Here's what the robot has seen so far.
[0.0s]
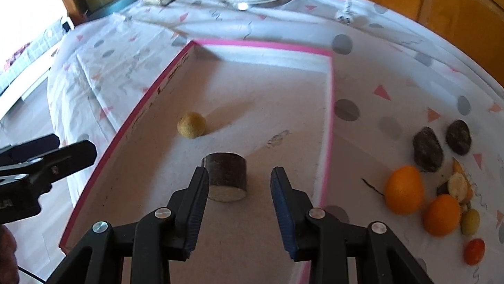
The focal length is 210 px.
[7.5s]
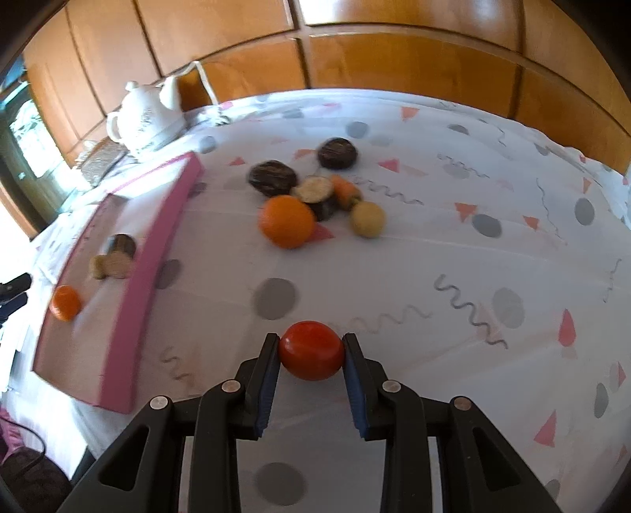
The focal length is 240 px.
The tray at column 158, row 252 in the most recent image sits 0.183 m from the camera.
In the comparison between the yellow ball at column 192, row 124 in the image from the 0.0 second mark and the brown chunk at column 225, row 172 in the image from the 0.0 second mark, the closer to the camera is the brown chunk.
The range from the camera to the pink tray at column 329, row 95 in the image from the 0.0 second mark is 0.205 m.
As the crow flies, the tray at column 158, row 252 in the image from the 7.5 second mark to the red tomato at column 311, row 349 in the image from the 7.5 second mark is 0.166 m.
